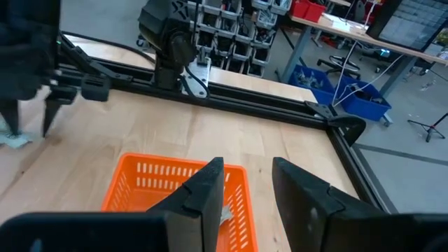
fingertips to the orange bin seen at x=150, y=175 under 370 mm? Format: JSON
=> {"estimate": true}
